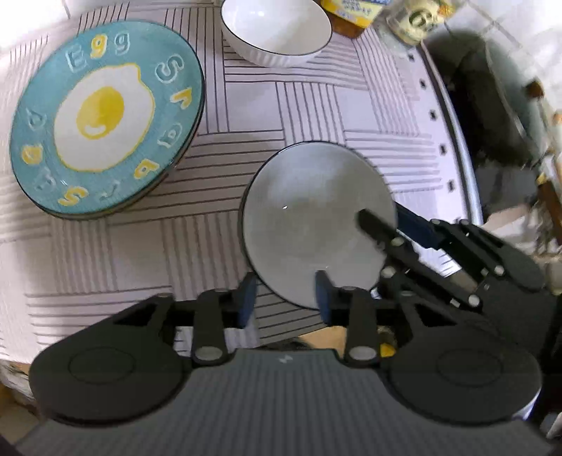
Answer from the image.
- the spot at pixel 378,345 or the spot at pixel 176,102 nearer camera: The spot at pixel 378,345
- the spot at pixel 200,289 or the spot at pixel 282,116 nearer camera: The spot at pixel 200,289
- the spot at pixel 484,301 or the spot at pixel 374,397 nearer camera: The spot at pixel 374,397
- the spot at pixel 159,58 camera depth: 0.19 m
- dist the spot at pixel 159,58 to the spot at pixel 200,289: 0.21 m
- direct distance the spot at pixel 484,301–the spot at pixel 378,345: 0.10 m
- point-to-point distance the spot at pixel 282,116–the spot at pixel 176,102: 0.11 m
